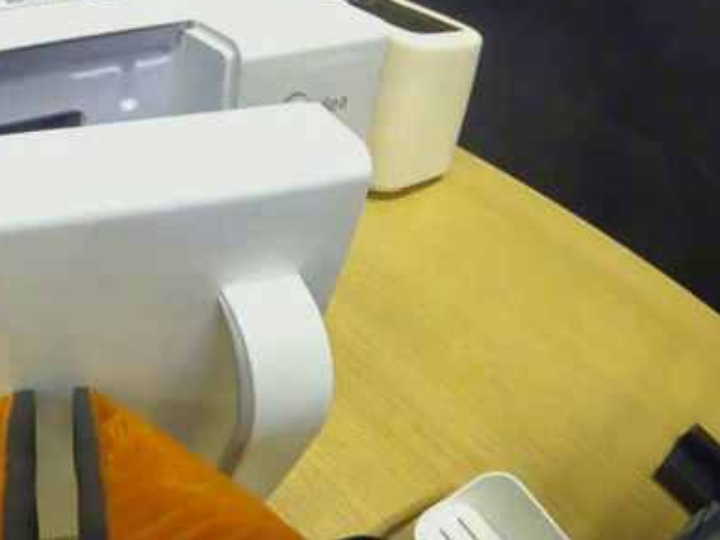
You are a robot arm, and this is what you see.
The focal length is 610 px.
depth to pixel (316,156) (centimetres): 12.3
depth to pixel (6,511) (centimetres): 8.5
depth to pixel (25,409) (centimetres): 11.3
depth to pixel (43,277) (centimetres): 9.7
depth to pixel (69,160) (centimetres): 9.6
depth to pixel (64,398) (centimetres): 12.5
